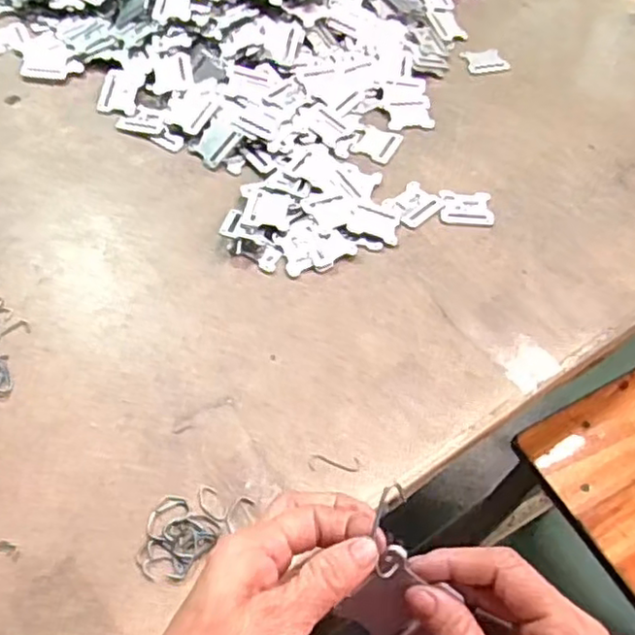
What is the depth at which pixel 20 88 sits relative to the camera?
0.72 m

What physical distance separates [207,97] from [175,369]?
1.067 feet

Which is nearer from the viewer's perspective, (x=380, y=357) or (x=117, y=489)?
(x=117, y=489)

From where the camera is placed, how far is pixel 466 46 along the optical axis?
806mm

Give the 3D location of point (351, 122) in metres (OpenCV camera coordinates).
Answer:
(0.038, -0.212, 0.704)

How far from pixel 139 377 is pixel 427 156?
0.38 meters

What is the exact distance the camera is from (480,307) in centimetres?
57.8

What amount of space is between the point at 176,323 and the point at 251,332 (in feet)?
0.21

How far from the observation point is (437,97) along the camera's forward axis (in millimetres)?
737

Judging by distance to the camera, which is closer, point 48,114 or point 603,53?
point 48,114

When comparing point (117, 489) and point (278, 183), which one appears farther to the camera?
point (278, 183)

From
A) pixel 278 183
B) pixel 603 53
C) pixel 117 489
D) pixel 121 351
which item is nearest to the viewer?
pixel 117 489

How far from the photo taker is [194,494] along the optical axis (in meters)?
0.47

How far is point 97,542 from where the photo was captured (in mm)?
444

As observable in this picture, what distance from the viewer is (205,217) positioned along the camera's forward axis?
0.62 meters

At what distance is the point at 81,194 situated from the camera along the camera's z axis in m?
0.63

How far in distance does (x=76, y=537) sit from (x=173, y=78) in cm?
49.5

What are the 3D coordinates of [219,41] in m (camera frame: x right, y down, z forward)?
(-0.109, -0.308, 0.720)

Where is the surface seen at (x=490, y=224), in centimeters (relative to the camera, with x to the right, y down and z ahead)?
(17.0, -9.1, 63.3)

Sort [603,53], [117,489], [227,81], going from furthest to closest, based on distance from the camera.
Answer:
1. [603,53]
2. [227,81]
3. [117,489]

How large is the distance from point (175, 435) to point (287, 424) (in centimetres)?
8.6

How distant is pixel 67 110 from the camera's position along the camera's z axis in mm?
709

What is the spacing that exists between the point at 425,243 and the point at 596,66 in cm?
39.3
